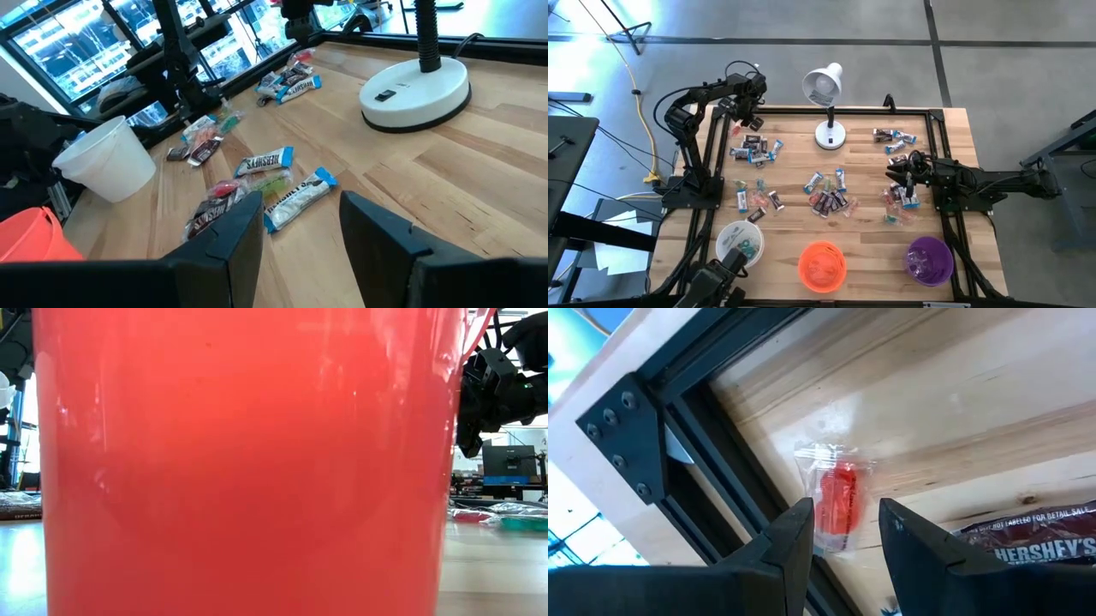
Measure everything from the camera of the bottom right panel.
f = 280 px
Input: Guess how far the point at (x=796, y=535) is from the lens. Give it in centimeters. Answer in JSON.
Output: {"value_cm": 7.3}
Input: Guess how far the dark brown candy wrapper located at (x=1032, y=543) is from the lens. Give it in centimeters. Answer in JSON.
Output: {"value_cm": 11.3}
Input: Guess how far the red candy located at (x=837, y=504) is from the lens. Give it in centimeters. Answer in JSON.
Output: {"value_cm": 14.4}
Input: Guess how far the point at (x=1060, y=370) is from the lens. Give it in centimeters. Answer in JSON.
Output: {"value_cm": 9.6}
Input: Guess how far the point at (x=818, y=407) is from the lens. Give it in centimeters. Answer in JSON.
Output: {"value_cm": 13.1}
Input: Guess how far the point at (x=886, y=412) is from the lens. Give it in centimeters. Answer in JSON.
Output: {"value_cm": 12.2}
